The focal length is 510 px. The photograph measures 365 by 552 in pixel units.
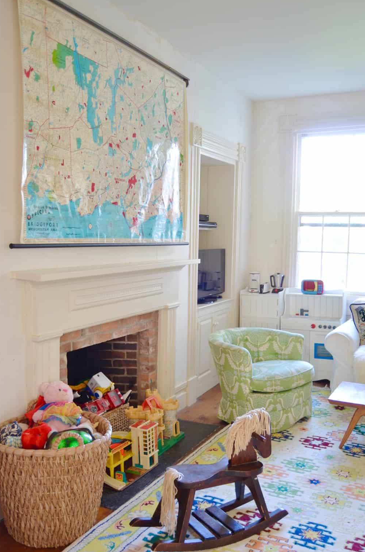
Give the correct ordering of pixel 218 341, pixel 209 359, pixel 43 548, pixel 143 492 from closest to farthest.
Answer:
pixel 43 548, pixel 143 492, pixel 218 341, pixel 209 359

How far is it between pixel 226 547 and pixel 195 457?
2.94ft

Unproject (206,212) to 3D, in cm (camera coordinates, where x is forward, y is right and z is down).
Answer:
(510, 24, -64)

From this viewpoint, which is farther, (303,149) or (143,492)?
(303,149)

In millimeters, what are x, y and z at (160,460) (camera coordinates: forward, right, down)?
(3141, -139, 1144)

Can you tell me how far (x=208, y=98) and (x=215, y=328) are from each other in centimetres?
203

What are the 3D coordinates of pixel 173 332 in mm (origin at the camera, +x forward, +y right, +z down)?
(3843, -64, 429)

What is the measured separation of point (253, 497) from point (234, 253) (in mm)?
2875

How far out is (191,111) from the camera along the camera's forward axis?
4049mm

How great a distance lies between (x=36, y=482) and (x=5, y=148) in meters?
1.50

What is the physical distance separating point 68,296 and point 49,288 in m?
0.17

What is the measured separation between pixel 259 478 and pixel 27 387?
4.63 feet

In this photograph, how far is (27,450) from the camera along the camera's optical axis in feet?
7.04

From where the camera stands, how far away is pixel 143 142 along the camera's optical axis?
3.37 meters

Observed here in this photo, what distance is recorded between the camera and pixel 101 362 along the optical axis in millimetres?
3806

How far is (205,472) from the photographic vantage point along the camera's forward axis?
2.30 metres

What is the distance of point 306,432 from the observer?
3607mm

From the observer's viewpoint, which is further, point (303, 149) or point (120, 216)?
point (303, 149)

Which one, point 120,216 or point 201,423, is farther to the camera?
point 201,423

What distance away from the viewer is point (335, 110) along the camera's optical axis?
5.06m

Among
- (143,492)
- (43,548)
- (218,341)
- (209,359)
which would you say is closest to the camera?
(43,548)

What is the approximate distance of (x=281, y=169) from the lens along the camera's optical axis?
5.33 metres

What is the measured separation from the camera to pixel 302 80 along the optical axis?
462cm
